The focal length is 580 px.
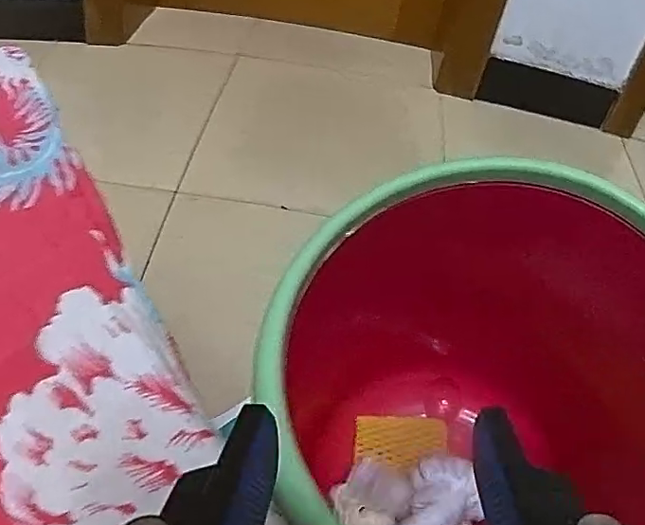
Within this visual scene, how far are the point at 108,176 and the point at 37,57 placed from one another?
20.73 inches

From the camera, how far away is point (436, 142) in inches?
47.70

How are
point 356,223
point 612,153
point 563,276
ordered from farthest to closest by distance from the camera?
point 612,153 > point 563,276 > point 356,223

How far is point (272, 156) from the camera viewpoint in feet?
3.688

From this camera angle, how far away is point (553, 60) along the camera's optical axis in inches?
48.82

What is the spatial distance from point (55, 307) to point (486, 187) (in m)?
0.223

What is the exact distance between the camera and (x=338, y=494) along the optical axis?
15.77 inches

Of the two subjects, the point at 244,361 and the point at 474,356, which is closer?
the point at 474,356

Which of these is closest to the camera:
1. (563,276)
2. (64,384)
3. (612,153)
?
(64,384)

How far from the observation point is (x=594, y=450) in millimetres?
370

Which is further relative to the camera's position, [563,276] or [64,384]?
[563,276]

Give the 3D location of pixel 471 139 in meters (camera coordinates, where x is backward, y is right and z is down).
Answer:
(-1.239, 0.325, -0.273)

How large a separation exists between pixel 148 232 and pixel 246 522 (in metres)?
0.926

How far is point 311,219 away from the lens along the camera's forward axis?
1027mm

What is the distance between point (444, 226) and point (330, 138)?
89.1cm

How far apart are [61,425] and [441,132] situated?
1167mm

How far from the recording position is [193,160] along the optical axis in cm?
109.2

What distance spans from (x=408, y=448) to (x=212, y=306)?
514 millimetres

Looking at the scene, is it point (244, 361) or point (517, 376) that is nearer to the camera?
point (517, 376)

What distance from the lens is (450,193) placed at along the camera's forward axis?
305 millimetres

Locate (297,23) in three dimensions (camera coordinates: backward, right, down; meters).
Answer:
(-1.465, -0.076, -0.636)

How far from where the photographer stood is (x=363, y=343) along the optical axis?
0.401 meters

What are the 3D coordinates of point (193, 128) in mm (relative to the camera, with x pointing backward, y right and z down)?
(-1151, -266, -272)
